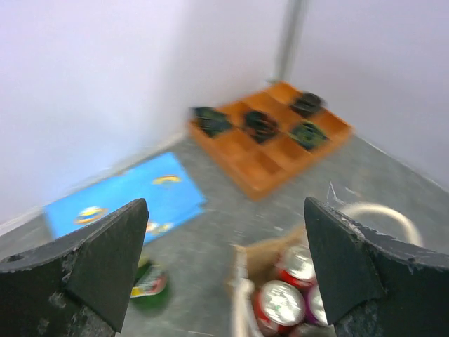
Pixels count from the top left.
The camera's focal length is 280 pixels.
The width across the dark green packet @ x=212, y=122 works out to 7 cm.
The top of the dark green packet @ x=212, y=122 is 8 cm above the tabletop.
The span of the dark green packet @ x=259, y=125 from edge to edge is 9 cm.
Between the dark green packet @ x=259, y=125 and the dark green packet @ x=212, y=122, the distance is 11 cm.
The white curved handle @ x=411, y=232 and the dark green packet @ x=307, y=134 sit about 39 cm from each other.
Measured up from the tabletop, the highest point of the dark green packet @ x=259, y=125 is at 7 cm.
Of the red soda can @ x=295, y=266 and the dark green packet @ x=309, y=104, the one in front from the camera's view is the red soda can.
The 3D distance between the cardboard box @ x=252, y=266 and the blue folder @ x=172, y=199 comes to 24 cm.
